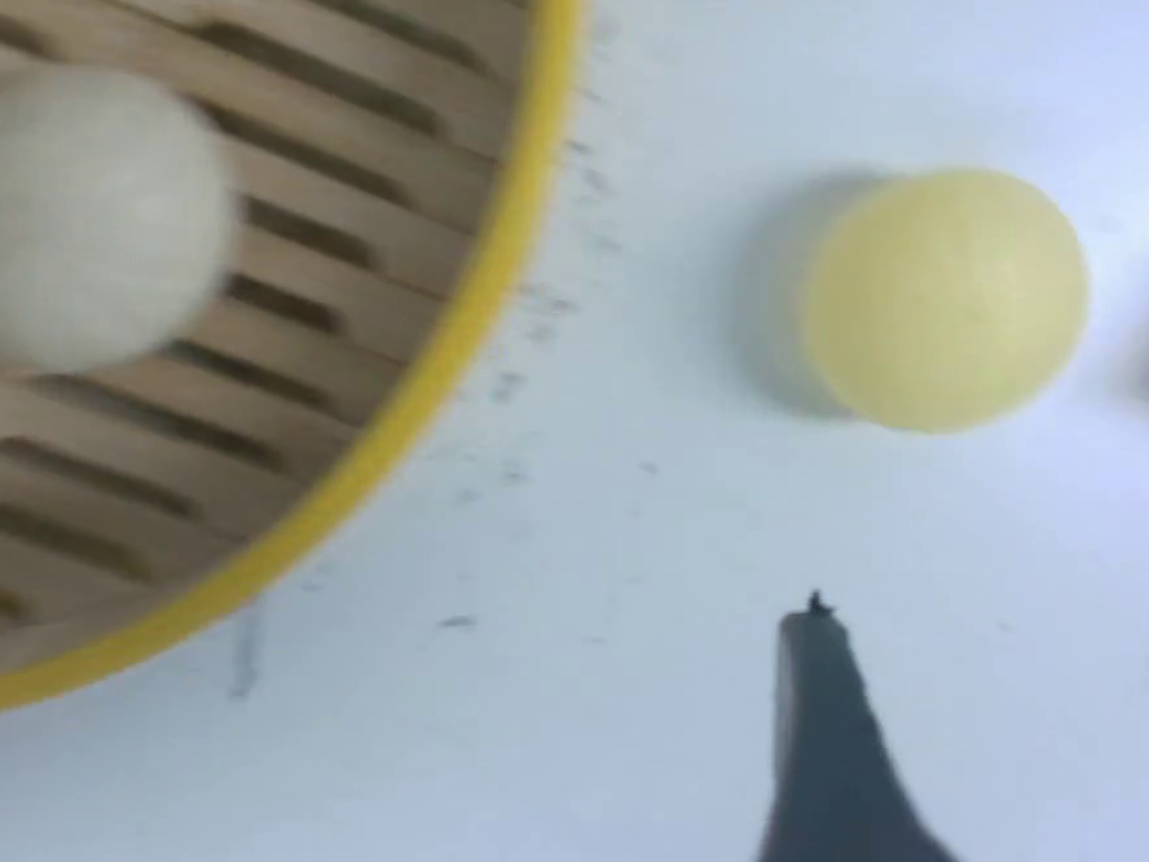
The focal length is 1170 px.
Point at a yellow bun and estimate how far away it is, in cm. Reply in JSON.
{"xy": [945, 294], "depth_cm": 22.7}
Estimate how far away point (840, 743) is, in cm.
9.1
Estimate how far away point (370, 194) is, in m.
0.248
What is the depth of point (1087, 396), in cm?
26.2
